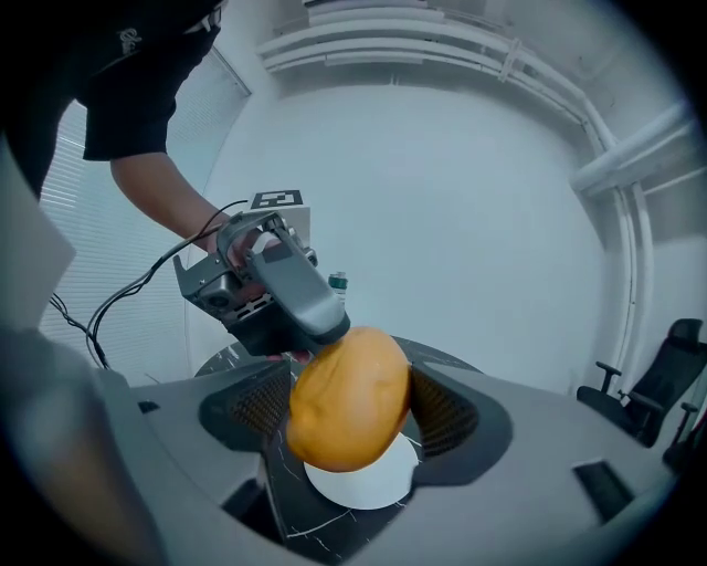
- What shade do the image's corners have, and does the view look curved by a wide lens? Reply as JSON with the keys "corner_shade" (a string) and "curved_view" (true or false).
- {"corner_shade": "black", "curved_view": true}
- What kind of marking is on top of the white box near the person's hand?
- It has a black-and-white square-patterned marker on it.
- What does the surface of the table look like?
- The table is dark with thin white veins, like marble.
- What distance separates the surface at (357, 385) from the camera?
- 6.6cm.
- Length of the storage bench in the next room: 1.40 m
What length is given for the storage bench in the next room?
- 1.40 m
